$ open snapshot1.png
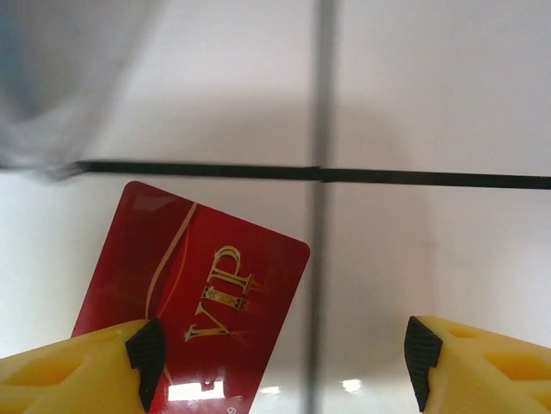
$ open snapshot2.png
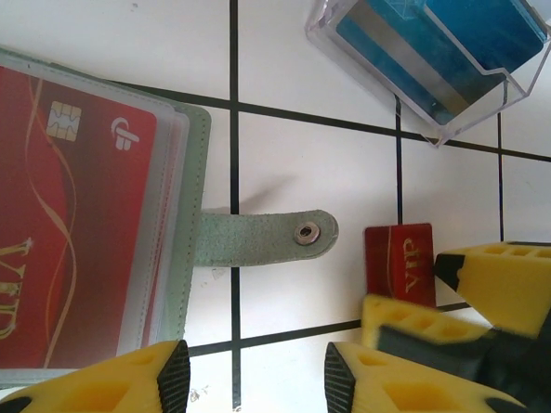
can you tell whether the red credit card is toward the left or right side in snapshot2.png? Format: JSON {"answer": "left"}
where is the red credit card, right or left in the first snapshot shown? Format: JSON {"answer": "left"}
